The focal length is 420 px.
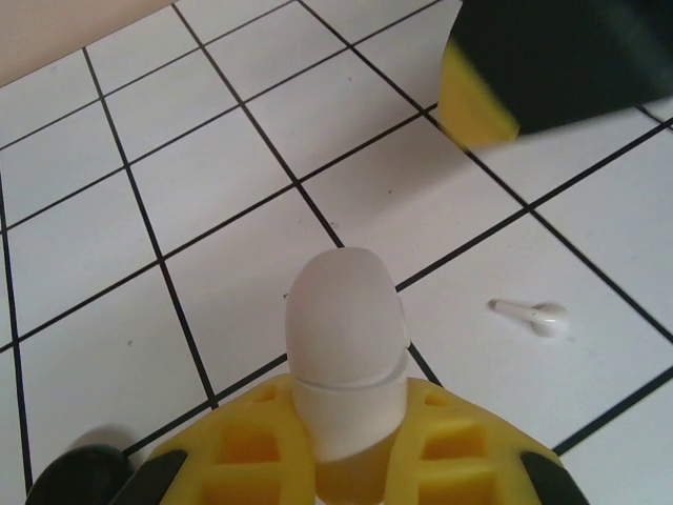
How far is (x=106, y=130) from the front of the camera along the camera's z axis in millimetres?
341

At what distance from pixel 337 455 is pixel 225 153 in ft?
0.879

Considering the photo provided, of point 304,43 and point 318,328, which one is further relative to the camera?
point 304,43

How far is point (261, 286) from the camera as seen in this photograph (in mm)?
239

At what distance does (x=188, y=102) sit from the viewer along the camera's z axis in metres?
0.338

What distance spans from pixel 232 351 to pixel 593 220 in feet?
0.675

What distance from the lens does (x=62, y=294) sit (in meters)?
0.265

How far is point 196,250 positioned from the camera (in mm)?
261

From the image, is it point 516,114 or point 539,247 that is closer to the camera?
point 516,114

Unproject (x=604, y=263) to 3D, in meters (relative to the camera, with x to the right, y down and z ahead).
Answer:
(0.136, 0.004, 0.208)

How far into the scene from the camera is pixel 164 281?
0.835 ft

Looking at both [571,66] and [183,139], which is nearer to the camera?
[571,66]

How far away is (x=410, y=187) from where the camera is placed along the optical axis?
0.833 feet

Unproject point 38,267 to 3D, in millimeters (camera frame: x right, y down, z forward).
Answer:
(-201, 9, 280)

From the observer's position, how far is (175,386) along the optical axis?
219 mm

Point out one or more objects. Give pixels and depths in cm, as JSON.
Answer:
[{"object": "white charging case", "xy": [345, 327], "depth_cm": 6.5}, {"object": "white earbud", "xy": [532, 314], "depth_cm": 20.2}]

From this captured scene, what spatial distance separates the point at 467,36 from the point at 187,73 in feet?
1.026

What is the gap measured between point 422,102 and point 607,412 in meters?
0.214
